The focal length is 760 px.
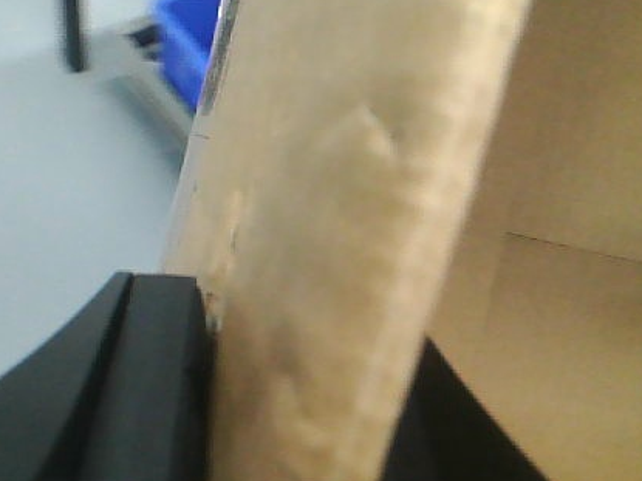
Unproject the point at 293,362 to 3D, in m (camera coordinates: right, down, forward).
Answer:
(-0.003, 0.012, 0.077)

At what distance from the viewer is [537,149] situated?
371mm

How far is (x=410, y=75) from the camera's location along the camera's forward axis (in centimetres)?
7.2

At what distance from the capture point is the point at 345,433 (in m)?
0.072

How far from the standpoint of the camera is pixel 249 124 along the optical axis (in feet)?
0.424

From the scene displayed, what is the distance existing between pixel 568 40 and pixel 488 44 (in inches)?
12.63

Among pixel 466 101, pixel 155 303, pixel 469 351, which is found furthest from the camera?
pixel 469 351

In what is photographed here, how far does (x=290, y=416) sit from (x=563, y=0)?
32.7cm

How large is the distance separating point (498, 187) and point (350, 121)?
1.005ft

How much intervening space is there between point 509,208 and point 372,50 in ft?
1.027

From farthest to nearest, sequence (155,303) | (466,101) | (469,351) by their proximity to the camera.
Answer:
(469,351)
(155,303)
(466,101)

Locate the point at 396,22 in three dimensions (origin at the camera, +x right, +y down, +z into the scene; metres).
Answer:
(0.008, -0.022, 0.076)

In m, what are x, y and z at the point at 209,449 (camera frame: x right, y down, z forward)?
(-0.013, 0.023, 0.088)

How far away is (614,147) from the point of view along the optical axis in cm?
37.0

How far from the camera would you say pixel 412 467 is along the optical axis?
7.7 cm

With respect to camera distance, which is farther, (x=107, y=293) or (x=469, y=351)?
(x=469, y=351)

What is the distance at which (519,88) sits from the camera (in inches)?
14.37

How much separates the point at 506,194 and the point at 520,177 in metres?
0.010

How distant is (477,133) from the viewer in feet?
0.226

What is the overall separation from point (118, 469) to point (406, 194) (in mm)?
39

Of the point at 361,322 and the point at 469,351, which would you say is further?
the point at 469,351

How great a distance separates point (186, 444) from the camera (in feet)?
0.265
